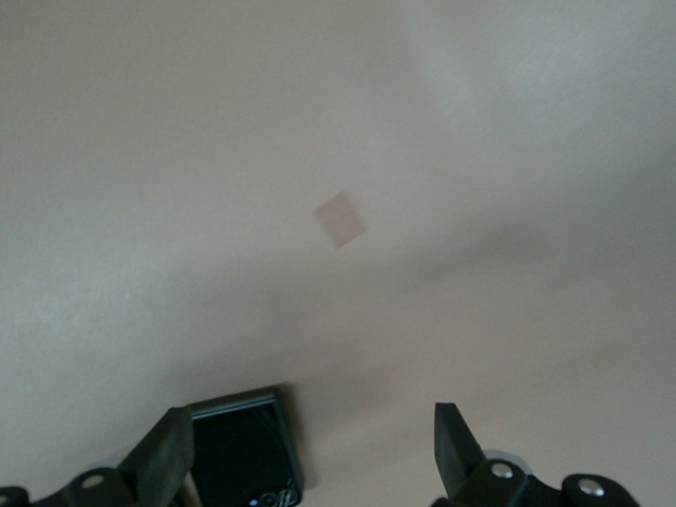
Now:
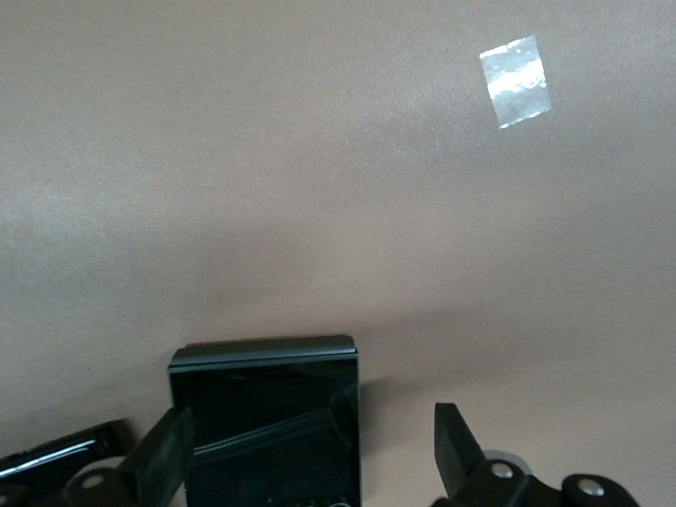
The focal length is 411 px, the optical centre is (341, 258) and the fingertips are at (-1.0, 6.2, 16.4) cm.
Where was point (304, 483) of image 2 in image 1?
[263, 478]
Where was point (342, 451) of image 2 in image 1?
[281, 456]
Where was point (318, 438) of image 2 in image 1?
[265, 450]
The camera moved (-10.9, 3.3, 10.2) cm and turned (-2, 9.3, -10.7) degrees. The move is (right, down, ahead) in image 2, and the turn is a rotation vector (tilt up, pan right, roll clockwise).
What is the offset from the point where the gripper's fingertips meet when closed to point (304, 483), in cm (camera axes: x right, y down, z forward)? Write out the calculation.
Same point in image 1: (263, 478)
Lens distortion: small
With the camera's turn undone = (263, 478) rotated by (2, -9.3, 10.7) degrees = (153, 446)
Parallax in x = 153 − 304 = -151 px
Pixels from centre = 153 − 341 = -188 px
Depth = (focal length × move right − pixels from centre × move ahead) ÷ parallax = (411 × (-10.9) − (-188) × 10.2) ÷ (-151) = (-4479.9 − (-1917.6)) ÷ (-151) = -2562.3 ÷ (-151) = 17.0 cm
Right of the camera = (x − centre x) × depth ÷ focal length = (304 − 341) × 17.0 ÷ 411 = -1.5 cm
Down from the camera = (y − centre y) × depth ÷ focal length = (483 − 258) × 17.0 ÷ 411 = 9.3 cm
Offset = (right, down, depth) − fingertips = (-1.5, 9.3, 17.0) − (-1.0, 6.2, 16.4) = (-0.5, 3.1, 0.6) cm
Between the fingers? no
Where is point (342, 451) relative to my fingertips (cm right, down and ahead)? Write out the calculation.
Same point in image 1: (281, 456)
Lens distortion: small
With the camera's turn undone = (281, 456) rotated by (2, -9.3, 10.7) degrees = (176, 426)
Parallax in x = 176 − 342 = -166 px
Pixels from centre = 176 − 341 = -165 px
Depth = (focal length × move right − pixels from centre × move ahead) ÷ parallax = (411 × (-10.9) − (-165) × 10.2) ÷ (-166) = (-4479.9 − (-1683)) ÷ (-166) = -2796.9 ÷ (-166) = 16.8 cm
Right of the camera = (x − centre x) × depth ÷ focal length = (342 − 341) × 16.8 ÷ 411 = 0.0 cm
Down from the camera = (y − centre y) × depth ÷ focal length = (451 − 258) × 16.8 ÷ 411 = 7.9 cm
Offset = (right, down, depth) − fingertips = (0.0, 7.9, 16.8) − (-1.0, 6.2, 16.4) = (1.0, 1.7, 0.4) cm
Between the fingers? no
